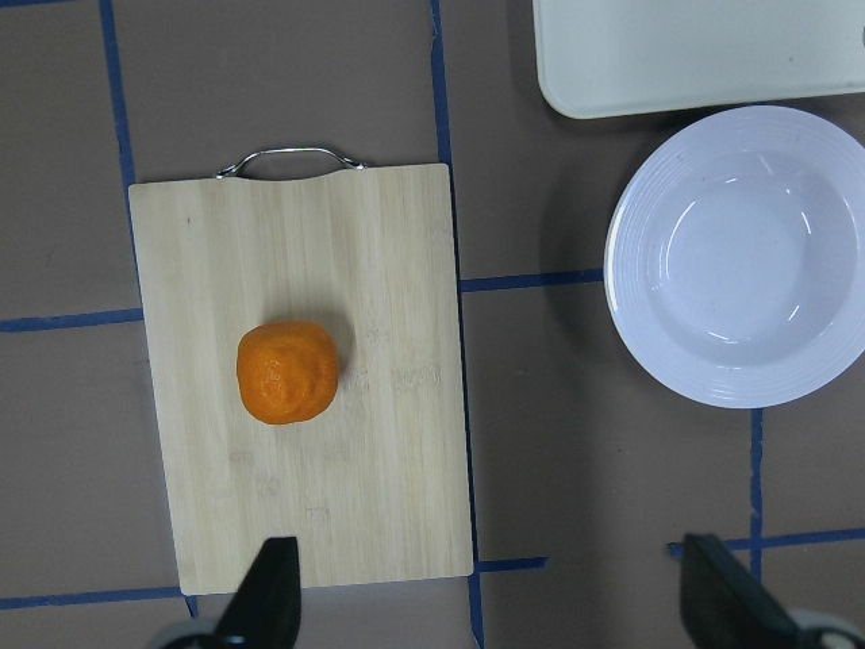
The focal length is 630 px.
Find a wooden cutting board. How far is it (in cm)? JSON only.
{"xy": [346, 250], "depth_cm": 48.2}
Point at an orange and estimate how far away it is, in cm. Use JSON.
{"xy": [287, 358], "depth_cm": 42.5}
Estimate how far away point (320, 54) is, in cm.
46.9
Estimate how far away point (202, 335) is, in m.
0.49
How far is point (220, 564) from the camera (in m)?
0.52
